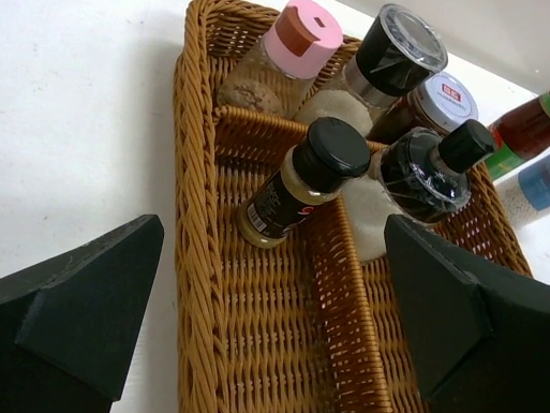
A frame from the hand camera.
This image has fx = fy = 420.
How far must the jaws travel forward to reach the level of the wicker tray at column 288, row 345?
about 0.6cm
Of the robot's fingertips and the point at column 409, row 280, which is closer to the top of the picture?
the robot's fingertips
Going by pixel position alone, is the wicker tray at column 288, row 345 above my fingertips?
no
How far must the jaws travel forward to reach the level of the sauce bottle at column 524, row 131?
about 20.6cm
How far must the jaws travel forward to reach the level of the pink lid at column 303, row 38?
about 16.1cm
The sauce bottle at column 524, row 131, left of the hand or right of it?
right
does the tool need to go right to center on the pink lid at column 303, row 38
yes
